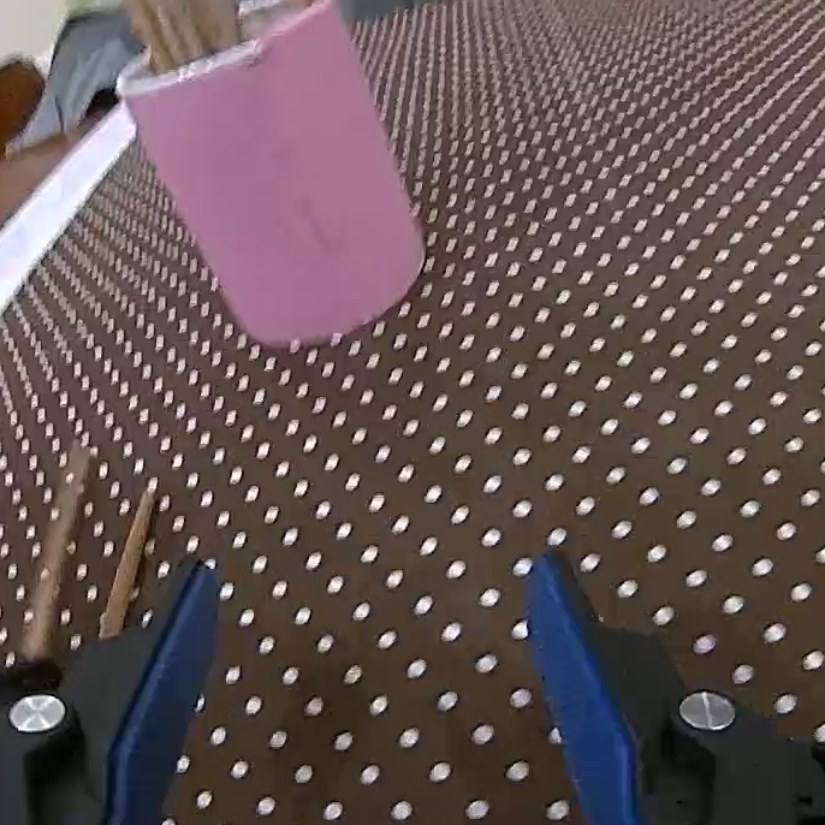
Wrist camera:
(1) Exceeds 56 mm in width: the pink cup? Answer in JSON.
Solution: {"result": true}
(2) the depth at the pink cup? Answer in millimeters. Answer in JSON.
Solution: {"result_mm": 208}
